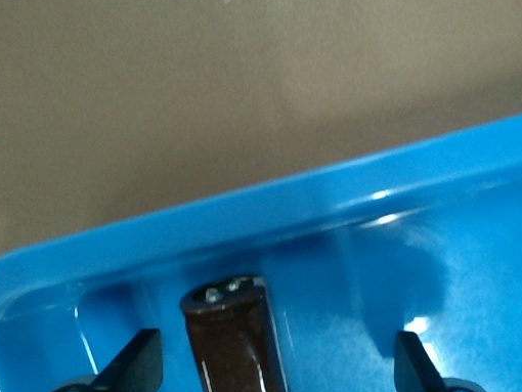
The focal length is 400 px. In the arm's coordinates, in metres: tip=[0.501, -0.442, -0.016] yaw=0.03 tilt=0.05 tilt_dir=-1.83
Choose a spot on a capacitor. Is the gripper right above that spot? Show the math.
Capacitor: pixel (237, 362)
Going straight down, the gripper lands at: (278, 353)
Offset right in the image ~ -0.009 m
Offset up in the image ~ 0.017 m (measured parallel to the ground, though from here the point appears below the landing spot)
Image right, in the arm's axes = (cos(yaw), sin(yaw)) = (cos(0.03), sin(0.03)) = (1.000, 0.030)
Image up, in the arm's axes = (-sin(yaw), cos(yaw)) = (-0.030, 1.000)
Move = offset right * image right + offset up * image up = -0.009 * (1.000, 0.030) + 0.017 * (-0.030, 1.000) = (-0.010, 0.017) m
Target = tip + move = (0.501, -0.442) + (-0.010, 0.017) = (0.491, -0.425) m
Length of the move = sqrt((-0.010)**2 + 0.017**2) = 0.01972 m
Lined up (within 0.02 m)? 0.01972 < 0.02, so yes
